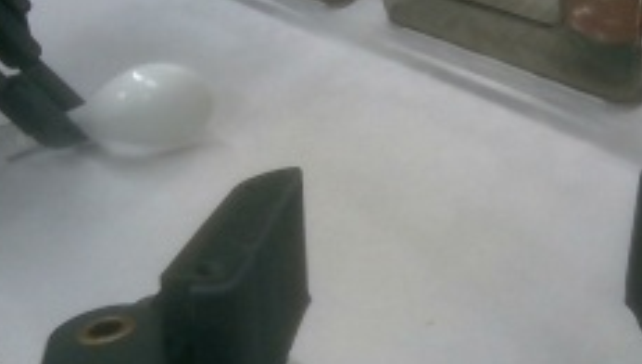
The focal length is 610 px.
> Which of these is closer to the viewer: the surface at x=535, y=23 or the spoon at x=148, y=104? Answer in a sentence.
That's the surface at x=535, y=23.
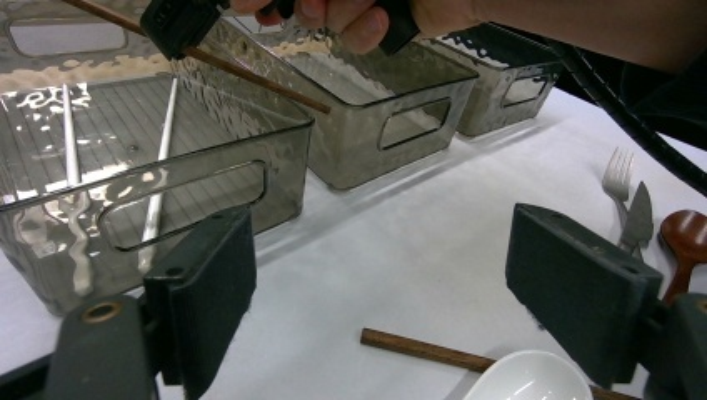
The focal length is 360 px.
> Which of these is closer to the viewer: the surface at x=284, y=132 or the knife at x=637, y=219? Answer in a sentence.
That's the surface at x=284, y=132.
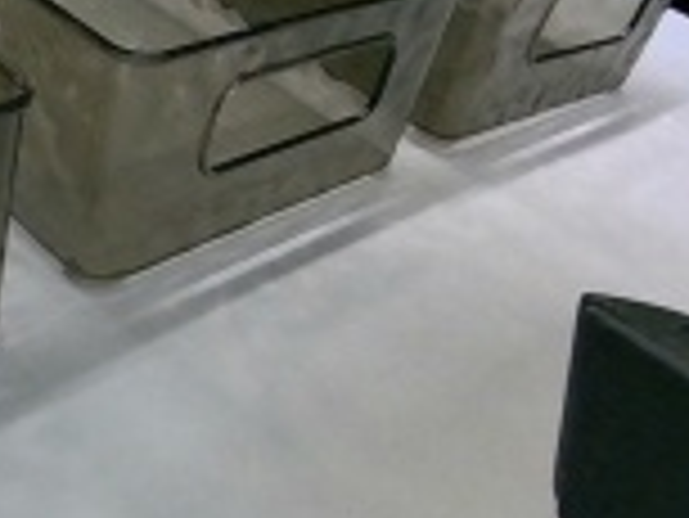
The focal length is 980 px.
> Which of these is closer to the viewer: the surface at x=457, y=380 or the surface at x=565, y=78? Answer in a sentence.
That's the surface at x=457, y=380.
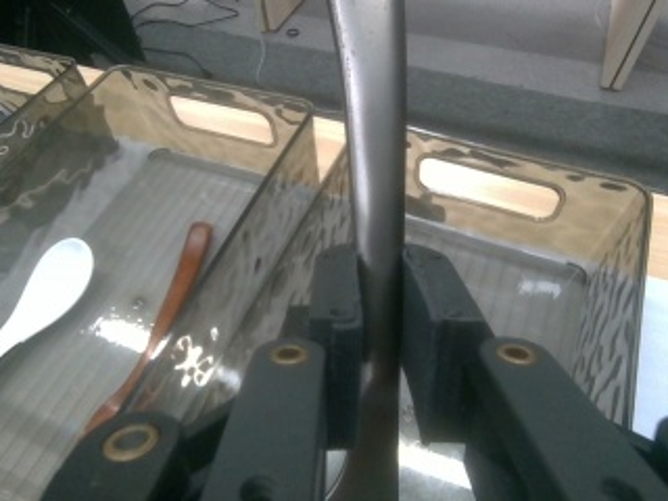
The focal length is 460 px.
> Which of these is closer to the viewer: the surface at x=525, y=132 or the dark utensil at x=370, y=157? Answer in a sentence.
That's the dark utensil at x=370, y=157.
